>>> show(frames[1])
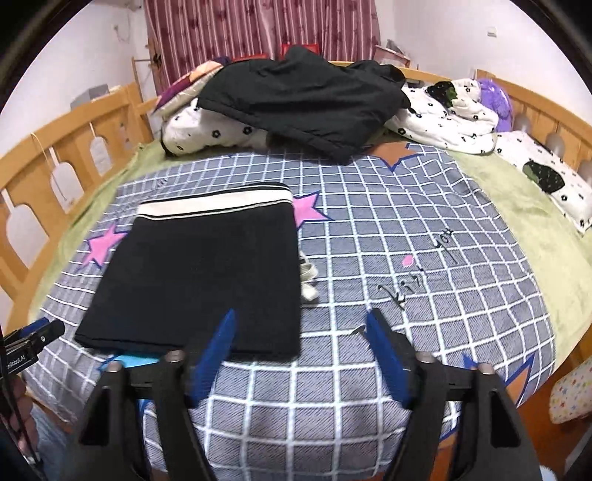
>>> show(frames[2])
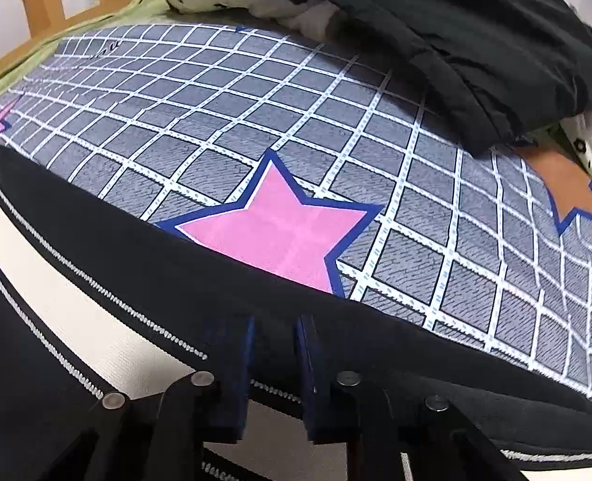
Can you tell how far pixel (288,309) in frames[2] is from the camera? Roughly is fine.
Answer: It's roughly 126 mm from the lens.
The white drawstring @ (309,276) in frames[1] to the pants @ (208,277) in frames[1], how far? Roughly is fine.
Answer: It comes to 118 mm.
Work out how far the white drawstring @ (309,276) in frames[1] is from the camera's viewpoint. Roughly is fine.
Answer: 263 mm.
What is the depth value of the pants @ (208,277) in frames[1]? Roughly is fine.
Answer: Around 248 mm.
